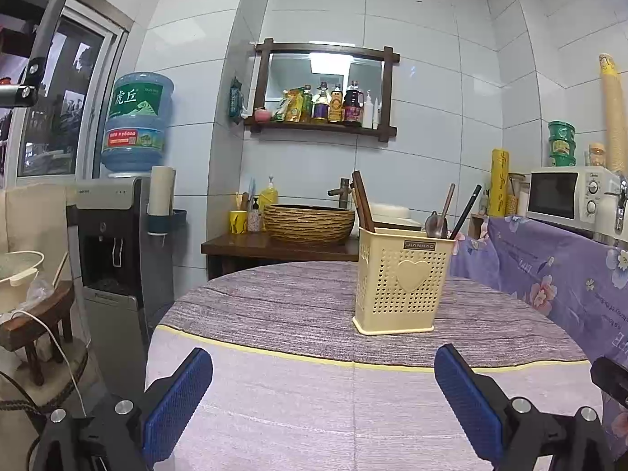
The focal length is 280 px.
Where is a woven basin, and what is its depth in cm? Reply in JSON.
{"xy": [309, 223], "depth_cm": 100.4}
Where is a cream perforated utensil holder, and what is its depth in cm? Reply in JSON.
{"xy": [401, 282], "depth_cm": 39.7}
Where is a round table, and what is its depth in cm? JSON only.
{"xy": [322, 417], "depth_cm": 24.1}
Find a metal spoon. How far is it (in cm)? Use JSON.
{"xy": [436, 225], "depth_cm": 43.3}
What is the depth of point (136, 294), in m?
0.823
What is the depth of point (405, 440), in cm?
21.2
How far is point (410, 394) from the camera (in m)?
0.279
